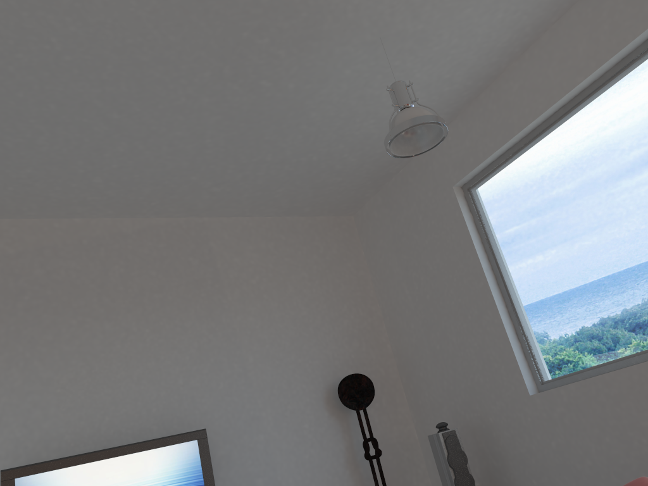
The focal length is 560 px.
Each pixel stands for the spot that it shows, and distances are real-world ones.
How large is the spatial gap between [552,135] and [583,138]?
0.85 ft

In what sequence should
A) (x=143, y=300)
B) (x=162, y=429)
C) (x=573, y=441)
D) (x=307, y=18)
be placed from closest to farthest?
(x=307, y=18)
(x=573, y=441)
(x=162, y=429)
(x=143, y=300)

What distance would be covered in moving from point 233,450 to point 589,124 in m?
3.63

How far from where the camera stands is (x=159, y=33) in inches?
123

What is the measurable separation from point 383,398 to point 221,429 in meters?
1.62

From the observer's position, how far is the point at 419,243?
5236 millimetres

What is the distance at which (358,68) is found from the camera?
151 inches

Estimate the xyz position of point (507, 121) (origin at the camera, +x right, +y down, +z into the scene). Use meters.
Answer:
(1.41, -0.93, 4.30)

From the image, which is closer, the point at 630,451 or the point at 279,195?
the point at 630,451

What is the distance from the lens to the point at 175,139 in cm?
408

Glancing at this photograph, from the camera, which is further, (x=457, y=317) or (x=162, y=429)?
(x=457, y=317)

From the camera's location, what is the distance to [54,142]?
3.77 meters

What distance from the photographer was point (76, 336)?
4368 millimetres

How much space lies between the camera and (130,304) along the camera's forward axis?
467 cm

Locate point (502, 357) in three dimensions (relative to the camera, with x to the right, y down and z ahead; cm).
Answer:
(141, 90, 442)

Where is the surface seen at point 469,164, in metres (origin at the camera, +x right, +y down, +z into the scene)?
(1.21, -0.65, 4.66)

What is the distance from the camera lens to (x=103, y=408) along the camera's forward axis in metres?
4.24

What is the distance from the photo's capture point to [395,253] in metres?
5.56

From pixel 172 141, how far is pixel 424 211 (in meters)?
2.34

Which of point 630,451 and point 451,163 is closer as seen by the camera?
point 630,451

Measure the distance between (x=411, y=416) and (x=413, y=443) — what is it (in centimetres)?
25

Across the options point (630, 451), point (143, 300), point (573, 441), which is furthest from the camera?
point (143, 300)

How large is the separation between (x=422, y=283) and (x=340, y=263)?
979 millimetres
